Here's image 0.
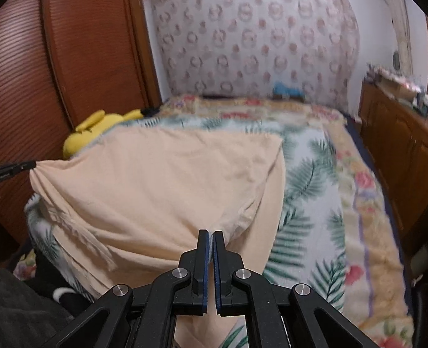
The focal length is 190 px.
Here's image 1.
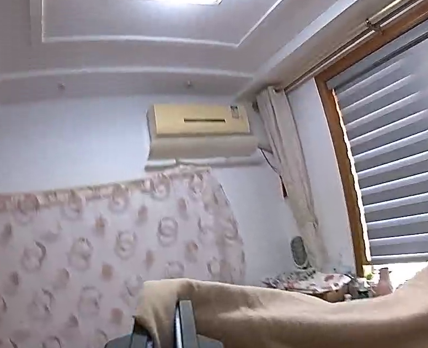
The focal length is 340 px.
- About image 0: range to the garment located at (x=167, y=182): 31 centimeters
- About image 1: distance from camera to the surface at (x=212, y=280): 243 centimeters
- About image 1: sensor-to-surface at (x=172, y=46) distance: 213 centimeters
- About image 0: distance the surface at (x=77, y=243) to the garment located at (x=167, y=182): 18 centimeters
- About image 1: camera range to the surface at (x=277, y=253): 279 centimeters
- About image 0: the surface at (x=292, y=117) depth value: 117 centimeters
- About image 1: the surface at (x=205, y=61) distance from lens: 237 centimeters
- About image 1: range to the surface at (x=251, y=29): 211 centimeters
